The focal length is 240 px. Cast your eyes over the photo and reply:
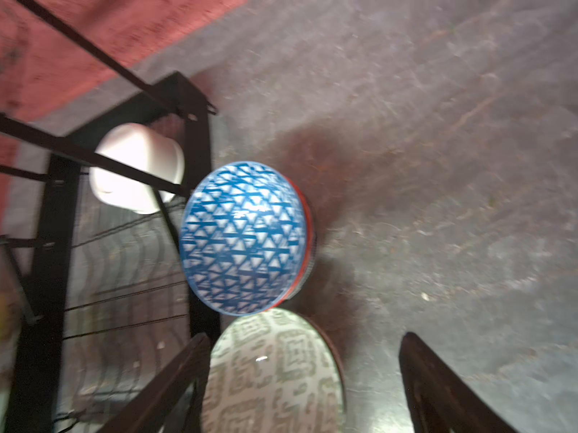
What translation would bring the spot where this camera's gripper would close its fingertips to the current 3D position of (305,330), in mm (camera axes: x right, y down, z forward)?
(11, 42, 113)

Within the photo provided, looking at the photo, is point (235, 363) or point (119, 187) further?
point (119, 187)

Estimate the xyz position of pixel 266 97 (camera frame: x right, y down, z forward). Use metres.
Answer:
(-0.030, -0.154, 0.334)

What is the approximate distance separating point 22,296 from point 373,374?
0.449m

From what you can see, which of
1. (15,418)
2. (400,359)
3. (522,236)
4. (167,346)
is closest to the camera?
(400,359)

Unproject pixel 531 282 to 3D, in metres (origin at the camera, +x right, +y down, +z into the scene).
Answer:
(0.195, 0.050, 0.187)

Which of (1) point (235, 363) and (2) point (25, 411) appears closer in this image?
(1) point (235, 363)

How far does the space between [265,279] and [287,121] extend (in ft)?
0.623

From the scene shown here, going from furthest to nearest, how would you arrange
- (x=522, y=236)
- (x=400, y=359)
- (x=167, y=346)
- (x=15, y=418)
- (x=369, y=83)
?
(x=15, y=418)
(x=167, y=346)
(x=369, y=83)
(x=522, y=236)
(x=400, y=359)

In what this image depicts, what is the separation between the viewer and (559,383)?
0.172 metres

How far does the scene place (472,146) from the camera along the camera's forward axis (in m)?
0.220

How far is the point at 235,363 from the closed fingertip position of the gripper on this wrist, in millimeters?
161

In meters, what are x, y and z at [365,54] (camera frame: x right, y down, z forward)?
(0.092, -0.182, 0.283)

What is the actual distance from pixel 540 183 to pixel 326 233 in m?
0.190

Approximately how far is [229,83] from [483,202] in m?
0.354

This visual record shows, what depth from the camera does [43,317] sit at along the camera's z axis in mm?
361

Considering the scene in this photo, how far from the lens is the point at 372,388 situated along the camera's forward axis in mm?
222

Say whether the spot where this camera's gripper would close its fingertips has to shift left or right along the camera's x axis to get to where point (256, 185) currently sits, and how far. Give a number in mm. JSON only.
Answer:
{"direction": "left", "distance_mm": 34}

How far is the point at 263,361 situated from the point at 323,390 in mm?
62

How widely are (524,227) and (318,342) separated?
19.2 centimetres

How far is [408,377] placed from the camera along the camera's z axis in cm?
8.7

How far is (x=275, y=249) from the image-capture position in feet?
0.779

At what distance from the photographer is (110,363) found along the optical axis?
0.334 meters

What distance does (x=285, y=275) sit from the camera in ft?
0.705

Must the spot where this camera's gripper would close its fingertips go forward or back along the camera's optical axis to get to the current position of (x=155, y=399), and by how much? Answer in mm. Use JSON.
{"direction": "back", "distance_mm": 29}

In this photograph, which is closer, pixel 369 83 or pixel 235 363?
pixel 235 363

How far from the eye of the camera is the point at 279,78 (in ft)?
1.083
